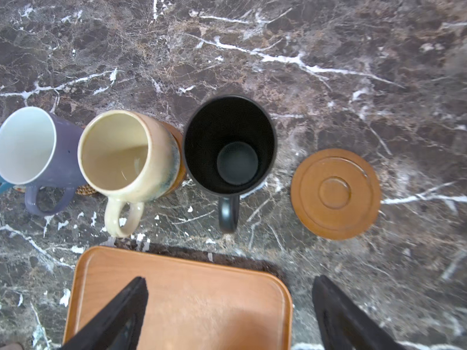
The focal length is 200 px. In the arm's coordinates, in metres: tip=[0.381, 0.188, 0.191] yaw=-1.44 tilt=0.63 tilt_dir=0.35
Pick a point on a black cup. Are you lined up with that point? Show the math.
Black cup: at (231, 135)
Going straight down, the gripper lands at: (246, 235)
Offset right in the image ≈ -0.017 m
Offset up in the image ≈ 0.124 m
Image right, in the arm's axes = (cos(yaw), sin(yaw)) = (cos(-1.44), sin(-1.44)) = (0.130, -0.991)
Image up, in the arm's axes = (-sin(yaw), cos(yaw)) = (0.991, 0.130)
Move = offset right × image right + offset up × image up = -0.017 × (0.130, -0.991) + 0.124 × (0.991, 0.130) = (0.121, 0.033) m
New position = tip + move = (0.381, 0.188) + (0.121, 0.033) = (0.502, 0.221) m
Length of the move = √(0.121² + 0.033²) = 0.125 m
Lined up (within 0.02 m)? 0.125 ≥ 0.02, so no
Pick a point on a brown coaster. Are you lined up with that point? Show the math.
Brown coaster: at (336, 194)
Going straight down, the gripper lands at: (246, 235)
Offset right in the image ≈ 0.118 m
Offset up in the image ≈ 0.050 m
Image right, in the arm's axes = (cos(yaw), sin(yaw)) = (cos(-1.44), sin(-1.44)) = (0.130, -0.991)
Image up, in the arm's axes = (-sin(yaw), cos(yaw)) = (0.991, 0.130)
Move = offset right × image right + offset up × image up = 0.118 × (0.130, -0.991) + 0.050 × (0.991, 0.130) = (0.065, -0.110) m
New position = tip + move = (0.381, 0.188) + (0.065, -0.110) = (0.446, 0.078) m
Length of the move = √(0.065² + (-0.110)²) = 0.128 m
Lined up (within 0.02 m)? 0.128 ≥ 0.02, so no
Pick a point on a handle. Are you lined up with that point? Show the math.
Handle: at (116, 204)
Going straight down, the gripper lands at: (246, 235)
Offset right in the image ≈ -0.136 m
Offset up in the image ≈ 0.039 m
Image right, in the arm's axes = (cos(yaw), sin(yaw)) = (cos(-1.44), sin(-1.44)) = (0.130, -0.991)
Image up, in the arm's axes = (-sin(yaw), cos(yaw)) = (0.991, 0.130)
Move = offset right × image right + offset up × image up = -0.136 × (0.130, -0.991) + 0.039 × (0.991, 0.130) = (0.021, 0.140) m
New position = tip + move = (0.381, 0.188) + (0.021, 0.140) = (0.402, 0.328) m
Length of the move = √(0.021² + 0.140²) = 0.142 m
Lined up (within 0.02 m)? 0.142 ≥ 0.02, so no
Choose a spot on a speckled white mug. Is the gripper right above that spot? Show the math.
Speckled white mug: at (127, 147)
Going straight down, the gripper lands at: (246, 235)
Offset right in the image ≈ -0.164 m
Offset up in the image ≈ 0.115 m
Image right, in the arm's axes = (cos(yaw), sin(yaw)) = (cos(-1.44), sin(-1.44)) = (0.130, -0.991)
Image up, in the arm's axes = (-sin(yaw), cos(yaw)) = (0.991, 0.130)
Move = offset right × image right + offset up × image up = -0.164 × (0.130, -0.991) + 0.115 × (0.991, 0.130) = (0.093, 0.177) m
New position = tip + move = (0.381, 0.188) + (0.093, 0.177) = (0.474, 0.365) m
Length of the move = √(0.093² + 0.177²) = 0.200 m
Lined up (within 0.02 m)? 0.200 ≥ 0.02, so no
